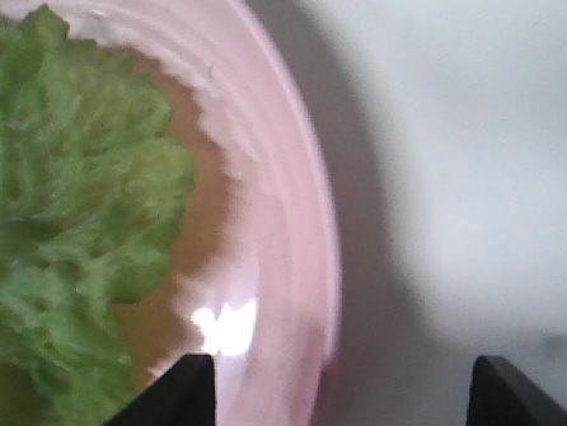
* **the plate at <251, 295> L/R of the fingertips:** Left.
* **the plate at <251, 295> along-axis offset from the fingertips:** 4.2 centimeters.
